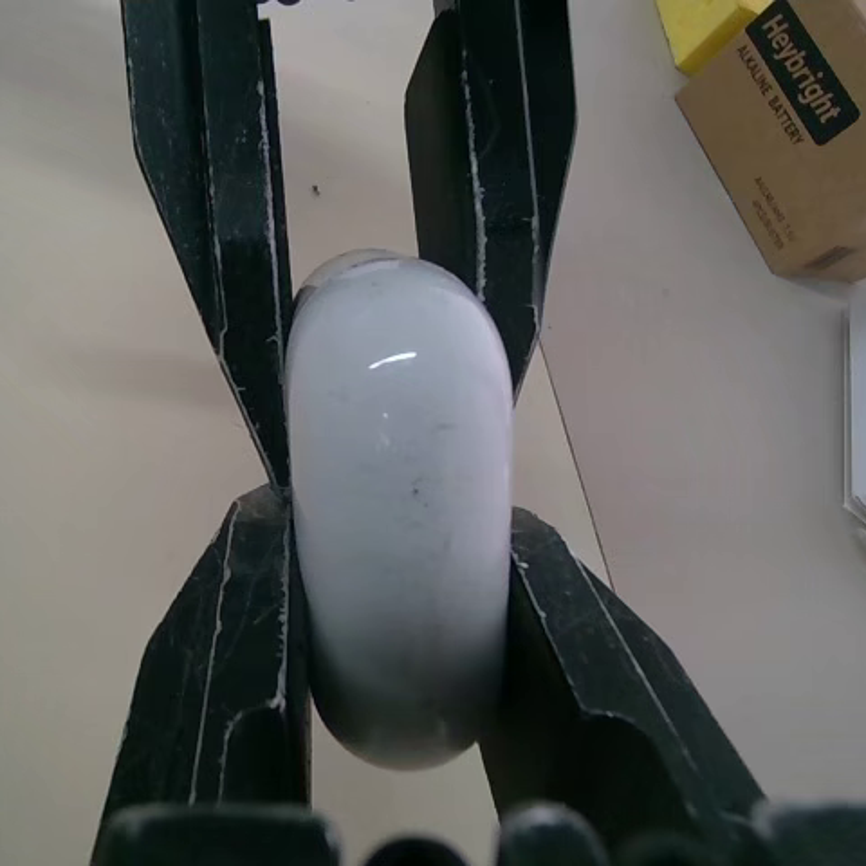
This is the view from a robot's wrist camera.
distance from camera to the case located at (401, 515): 63 mm
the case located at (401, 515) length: 53 mm
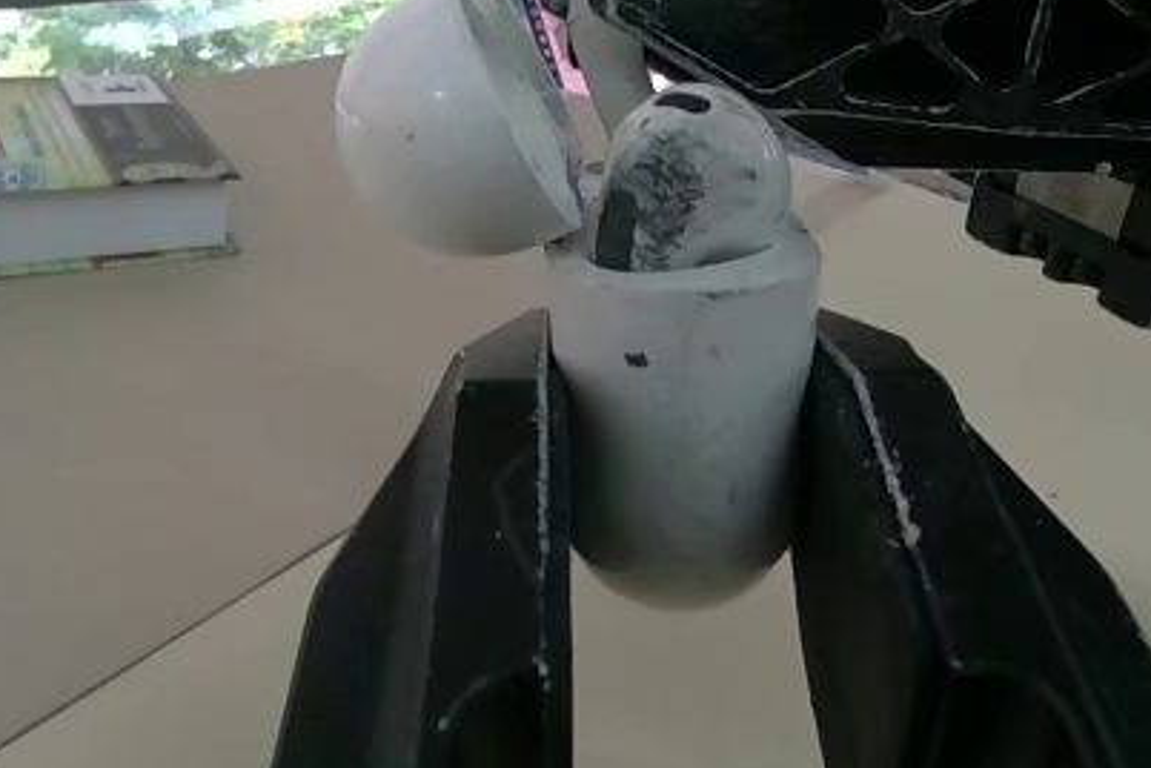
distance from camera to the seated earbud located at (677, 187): 80 mm
